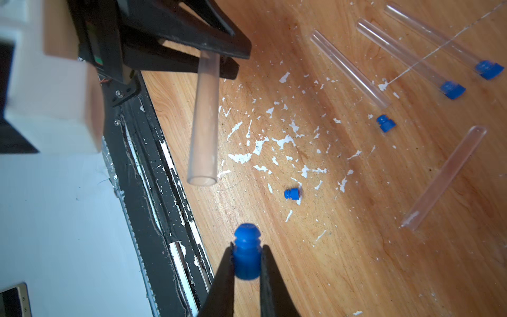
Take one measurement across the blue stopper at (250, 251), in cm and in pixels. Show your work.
Actual size ≈ 1.4 cm
Edge pixels: (233, 250), (261, 252)
Size in the image = √((261 - 233)² + (252 - 250)²) = 28 px
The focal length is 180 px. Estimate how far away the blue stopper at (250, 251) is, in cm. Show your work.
Depth = focal length · actual size / size in the image = 180 · 1.4 / 28 = 9.0 cm
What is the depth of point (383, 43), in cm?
25.7
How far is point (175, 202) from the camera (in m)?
0.311
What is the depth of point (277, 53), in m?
0.288
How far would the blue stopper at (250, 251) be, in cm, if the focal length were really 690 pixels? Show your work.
Depth = focal length · actual size / size in the image = 690 · 1.4 / 28 = 34.5 cm
